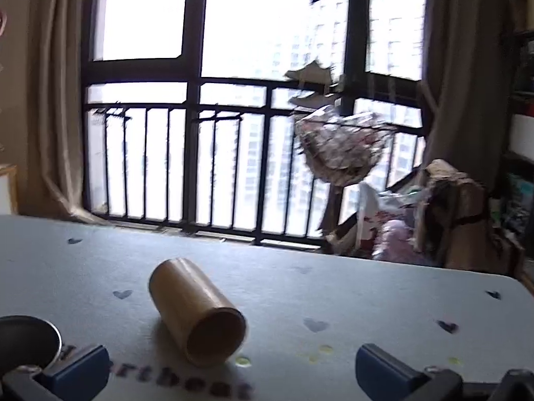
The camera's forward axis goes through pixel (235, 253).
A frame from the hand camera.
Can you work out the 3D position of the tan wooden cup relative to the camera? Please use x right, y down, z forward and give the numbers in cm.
(-3.4, 5.2, 33.9)
